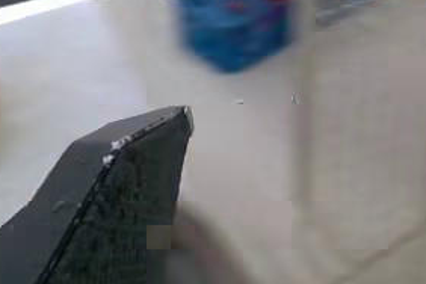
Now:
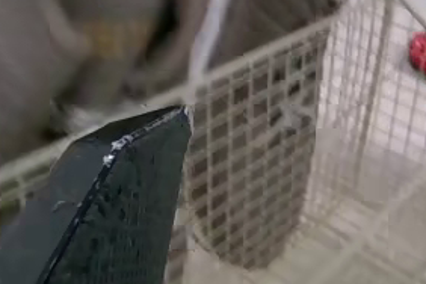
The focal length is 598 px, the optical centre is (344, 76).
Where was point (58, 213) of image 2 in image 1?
on the gripper
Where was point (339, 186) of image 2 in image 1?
out of view
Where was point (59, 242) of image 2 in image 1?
on the gripper
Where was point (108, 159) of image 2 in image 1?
on the gripper
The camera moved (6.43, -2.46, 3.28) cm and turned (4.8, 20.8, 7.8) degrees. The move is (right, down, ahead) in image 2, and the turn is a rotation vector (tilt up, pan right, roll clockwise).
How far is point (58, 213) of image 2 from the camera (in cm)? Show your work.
Same point in image 1: it moves with the camera, so can't triangulate
Depth by eye: about 6.4 cm
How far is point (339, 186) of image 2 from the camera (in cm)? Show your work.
Same point in image 1: out of view, so can't triangulate
Depth by eye: about 42.3 cm
